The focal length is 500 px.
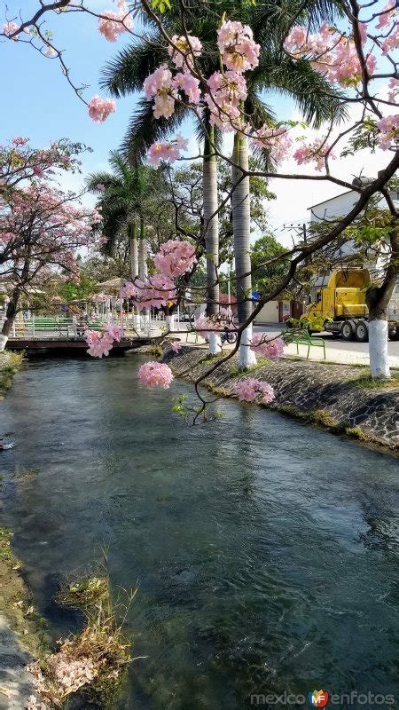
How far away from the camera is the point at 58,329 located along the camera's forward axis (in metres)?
30.4

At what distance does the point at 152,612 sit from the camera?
4.69 metres

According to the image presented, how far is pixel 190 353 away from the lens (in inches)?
902

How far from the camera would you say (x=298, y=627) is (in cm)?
445

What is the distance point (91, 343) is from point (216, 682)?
284 centimetres

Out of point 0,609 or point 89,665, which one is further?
point 0,609

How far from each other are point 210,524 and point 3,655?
3.14 meters

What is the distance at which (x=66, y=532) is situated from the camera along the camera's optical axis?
6.41m

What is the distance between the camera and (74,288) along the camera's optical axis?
1281 cm

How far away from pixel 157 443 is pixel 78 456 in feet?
5.45

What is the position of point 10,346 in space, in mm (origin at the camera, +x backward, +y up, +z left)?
(-28719, 479, 10766)

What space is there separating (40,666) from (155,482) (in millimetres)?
4343

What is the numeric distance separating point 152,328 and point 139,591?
27.9m

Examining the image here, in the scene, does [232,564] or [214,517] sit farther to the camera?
[214,517]

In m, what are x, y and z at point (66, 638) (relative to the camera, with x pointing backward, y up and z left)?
(-4.30, -2.41, 1.14)

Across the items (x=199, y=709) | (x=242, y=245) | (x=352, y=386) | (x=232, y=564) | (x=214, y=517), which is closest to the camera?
(x=199, y=709)

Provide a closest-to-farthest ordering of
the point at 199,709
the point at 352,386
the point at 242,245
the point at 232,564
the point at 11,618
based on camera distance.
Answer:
1. the point at 199,709
2. the point at 11,618
3. the point at 232,564
4. the point at 352,386
5. the point at 242,245

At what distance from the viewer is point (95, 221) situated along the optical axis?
607 inches

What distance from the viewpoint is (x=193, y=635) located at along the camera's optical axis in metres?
4.37

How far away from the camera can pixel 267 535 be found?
243 inches

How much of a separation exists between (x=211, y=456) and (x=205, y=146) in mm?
12110

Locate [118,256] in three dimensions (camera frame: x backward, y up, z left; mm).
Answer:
(-44812, 8694, 7199)
